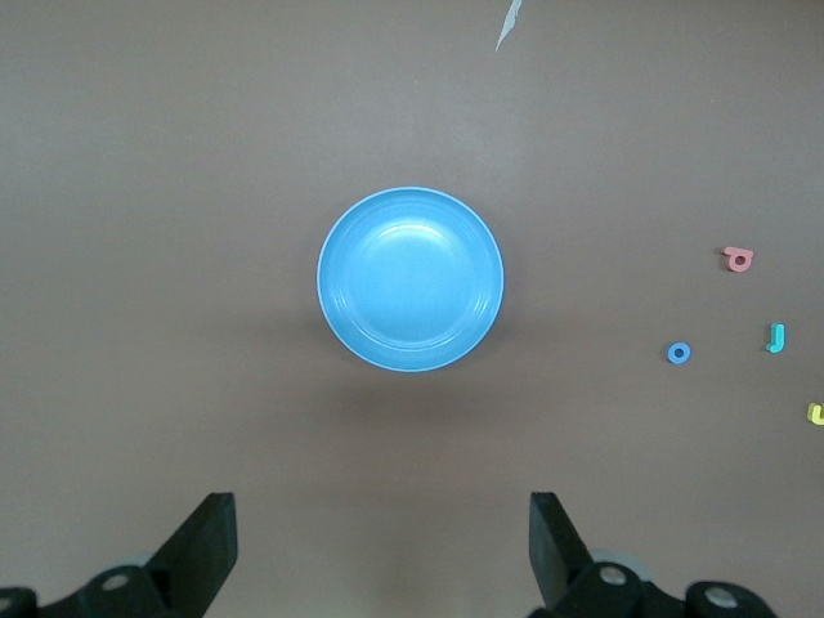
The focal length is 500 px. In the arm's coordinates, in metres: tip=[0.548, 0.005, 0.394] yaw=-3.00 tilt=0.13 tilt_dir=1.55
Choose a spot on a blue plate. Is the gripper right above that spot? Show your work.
Blue plate: at (411, 280)
Going straight down, the gripper lands at: (413, 293)
Error right in the picture ~ -0.003 m
Error up in the picture ~ 0.015 m
Picture right, in the arm's axes = (cos(yaw), sin(yaw)) = (cos(-3.00), sin(-3.00)) = (-0.990, -0.141)
Picture up, in the arm's axes = (-sin(yaw), cos(yaw)) = (0.141, -0.990)
Move = error right * picture right + error up * picture up = -0.003 * (-0.990, -0.141) + 0.015 * (0.141, -0.990) = (0.005, -0.014) m
Target = tip + move = (0.548, 0.005) + (0.005, -0.014) = (0.553, -0.009) m
Distance to move = sqrt(0.005**2 + (-0.014)**2) = 0.015 m
Lined up (within 0.02 m)? 0.015 < 0.02, so yes
